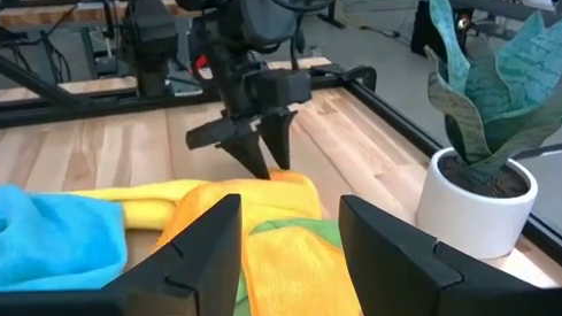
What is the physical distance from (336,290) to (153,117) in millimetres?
448

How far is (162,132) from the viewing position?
0.588 m

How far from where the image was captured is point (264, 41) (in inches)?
14.36

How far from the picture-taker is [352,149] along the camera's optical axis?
1.816ft

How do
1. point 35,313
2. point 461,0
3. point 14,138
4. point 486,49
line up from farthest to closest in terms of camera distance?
point 461,0 > point 14,138 > point 486,49 > point 35,313

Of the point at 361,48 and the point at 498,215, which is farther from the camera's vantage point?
the point at 361,48

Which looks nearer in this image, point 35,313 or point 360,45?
point 35,313

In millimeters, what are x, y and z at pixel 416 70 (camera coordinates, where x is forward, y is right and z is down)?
(3368, 1206, -782)

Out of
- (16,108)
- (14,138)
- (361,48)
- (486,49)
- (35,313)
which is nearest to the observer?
(35,313)

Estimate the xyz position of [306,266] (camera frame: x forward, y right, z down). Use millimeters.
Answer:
(323, 21, 92)

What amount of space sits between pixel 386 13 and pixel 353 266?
17.736ft

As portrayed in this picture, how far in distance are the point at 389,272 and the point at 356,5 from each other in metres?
5.710

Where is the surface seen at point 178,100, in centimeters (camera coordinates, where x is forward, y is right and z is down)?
(66.4, -18.4, -10.4)

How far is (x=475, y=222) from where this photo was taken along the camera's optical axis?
1.181 ft

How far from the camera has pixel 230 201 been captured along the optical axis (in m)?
0.100

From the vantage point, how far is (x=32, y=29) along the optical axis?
139.6 centimetres

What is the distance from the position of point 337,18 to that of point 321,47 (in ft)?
3.799

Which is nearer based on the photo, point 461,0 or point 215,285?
point 215,285

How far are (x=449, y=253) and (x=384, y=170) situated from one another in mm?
454

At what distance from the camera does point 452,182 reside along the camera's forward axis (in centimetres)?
37.8

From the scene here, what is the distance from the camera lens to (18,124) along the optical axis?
0.594 metres

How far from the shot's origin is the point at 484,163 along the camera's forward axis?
35.4 centimetres

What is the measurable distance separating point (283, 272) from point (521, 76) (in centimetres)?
29.0
